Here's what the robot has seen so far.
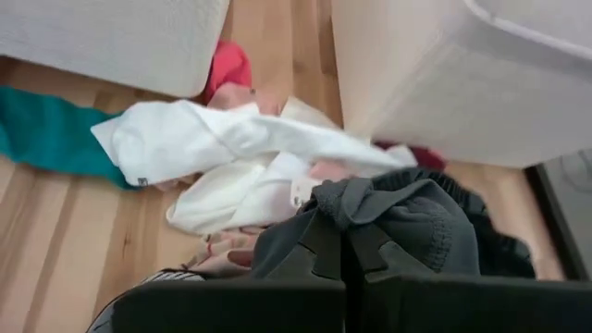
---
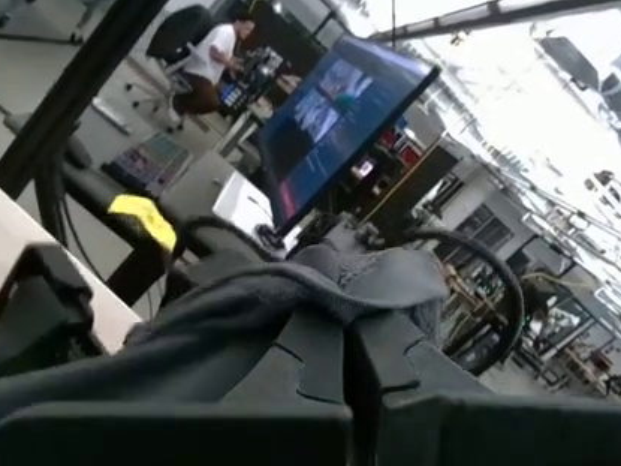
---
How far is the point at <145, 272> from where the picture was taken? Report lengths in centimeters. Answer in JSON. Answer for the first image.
{"result_cm": 26.2}
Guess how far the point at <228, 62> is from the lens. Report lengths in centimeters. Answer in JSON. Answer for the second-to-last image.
{"result_cm": 33.7}
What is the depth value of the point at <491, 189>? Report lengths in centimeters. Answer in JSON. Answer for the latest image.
{"result_cm": 494.9}
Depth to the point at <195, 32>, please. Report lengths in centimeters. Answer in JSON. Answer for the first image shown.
{"result_cm": 23.5}
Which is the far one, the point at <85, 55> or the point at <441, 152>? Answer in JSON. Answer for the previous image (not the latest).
{"result": "point at <441, 152>"}
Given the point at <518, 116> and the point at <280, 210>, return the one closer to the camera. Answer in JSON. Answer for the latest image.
{"result": "point at <280, 210>"}
